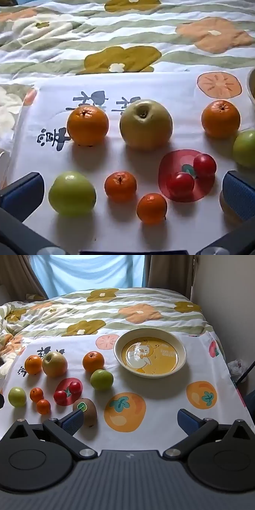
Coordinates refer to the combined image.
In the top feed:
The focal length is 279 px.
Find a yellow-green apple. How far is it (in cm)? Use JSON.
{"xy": [146, 124], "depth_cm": 36.6}
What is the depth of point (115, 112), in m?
0.463
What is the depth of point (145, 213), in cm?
30.0
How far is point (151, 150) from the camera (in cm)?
39.8
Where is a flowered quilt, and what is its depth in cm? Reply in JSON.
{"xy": [138, 28], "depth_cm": 107.1}
